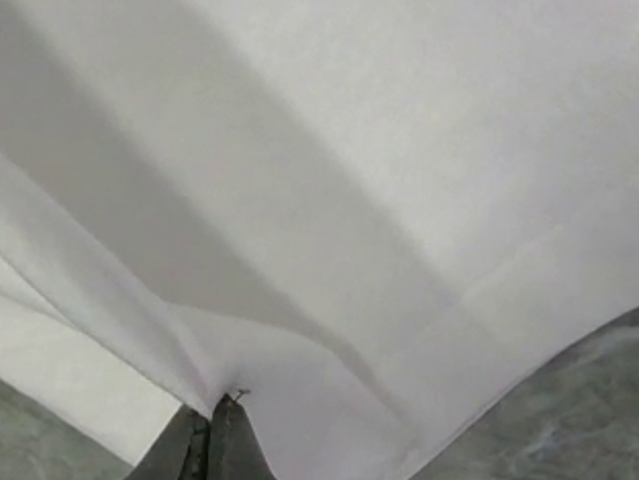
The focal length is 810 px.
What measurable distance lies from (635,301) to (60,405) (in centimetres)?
14.9

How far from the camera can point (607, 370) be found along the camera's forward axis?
0.655ft

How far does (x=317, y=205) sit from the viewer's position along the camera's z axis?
191mm

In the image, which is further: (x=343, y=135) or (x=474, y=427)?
(x=474, y=427)

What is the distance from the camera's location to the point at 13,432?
0.220m

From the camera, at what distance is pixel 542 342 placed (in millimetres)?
197

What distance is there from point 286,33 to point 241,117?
0.021m

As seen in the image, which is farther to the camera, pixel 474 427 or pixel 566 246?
pixel 474 427

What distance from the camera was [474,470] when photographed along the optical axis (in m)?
0.212

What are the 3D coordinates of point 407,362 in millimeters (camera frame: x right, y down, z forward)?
(22, 31, 202)

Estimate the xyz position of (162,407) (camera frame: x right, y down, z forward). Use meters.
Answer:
(-0.042, 0.044, 0.208)

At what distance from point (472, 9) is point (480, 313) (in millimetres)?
69

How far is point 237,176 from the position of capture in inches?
7.49

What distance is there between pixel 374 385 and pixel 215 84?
8.3 centimetres

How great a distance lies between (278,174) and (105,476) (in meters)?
0.104

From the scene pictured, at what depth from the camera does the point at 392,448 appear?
205 mm

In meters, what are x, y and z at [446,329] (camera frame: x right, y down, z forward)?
(0.031, 0.022, 0.198)

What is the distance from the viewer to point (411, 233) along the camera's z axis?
0.191 meters

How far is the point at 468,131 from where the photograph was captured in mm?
182

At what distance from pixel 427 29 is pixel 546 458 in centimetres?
11.2

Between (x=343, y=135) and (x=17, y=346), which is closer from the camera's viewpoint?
(x=343, y=135)
